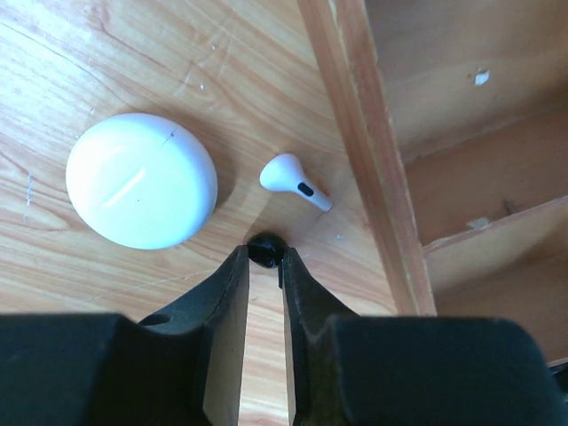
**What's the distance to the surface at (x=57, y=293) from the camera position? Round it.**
Somewhere near 16 centimetres.

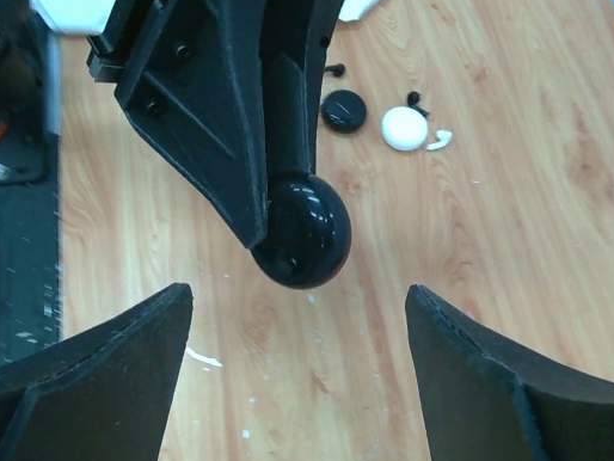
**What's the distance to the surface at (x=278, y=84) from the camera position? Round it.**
Somewhere near 20 centimetres.

